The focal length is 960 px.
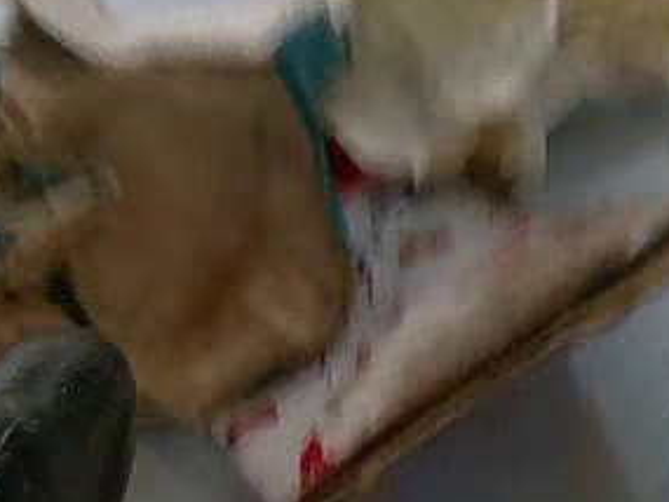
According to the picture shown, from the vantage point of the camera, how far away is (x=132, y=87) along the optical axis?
181 millimetres

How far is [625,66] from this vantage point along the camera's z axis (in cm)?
22.4

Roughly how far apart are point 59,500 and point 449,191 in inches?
5.56

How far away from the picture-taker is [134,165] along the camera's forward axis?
6.93 inches

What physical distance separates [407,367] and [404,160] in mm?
73

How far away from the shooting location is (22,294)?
0.558 ft

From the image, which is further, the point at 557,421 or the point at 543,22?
the point at 543,22

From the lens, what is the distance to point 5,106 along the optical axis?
0.209 metres

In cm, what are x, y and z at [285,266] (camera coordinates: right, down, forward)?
(-0.9, 0.3, 17.4)

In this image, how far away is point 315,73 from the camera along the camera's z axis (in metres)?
0.216

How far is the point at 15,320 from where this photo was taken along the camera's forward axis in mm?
169

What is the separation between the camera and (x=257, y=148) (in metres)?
0.178

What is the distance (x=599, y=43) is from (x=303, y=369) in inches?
4.32

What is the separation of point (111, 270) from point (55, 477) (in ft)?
0.316

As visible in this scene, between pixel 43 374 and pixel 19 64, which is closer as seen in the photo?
pixel 43 374

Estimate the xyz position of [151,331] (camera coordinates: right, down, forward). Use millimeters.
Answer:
(-32, 14, 169)

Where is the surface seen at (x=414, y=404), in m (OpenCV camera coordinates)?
(0.012, 0.023, 0.142)

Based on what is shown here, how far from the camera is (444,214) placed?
19.9 cm

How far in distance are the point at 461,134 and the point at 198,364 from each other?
0.076 m

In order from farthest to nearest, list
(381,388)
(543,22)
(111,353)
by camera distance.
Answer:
(543,22)
(381,388)
(111,353)

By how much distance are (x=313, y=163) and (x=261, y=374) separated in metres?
0.042

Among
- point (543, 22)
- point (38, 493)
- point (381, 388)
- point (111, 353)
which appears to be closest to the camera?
point (38, 493)

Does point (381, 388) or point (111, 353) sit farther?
point (381, 388)
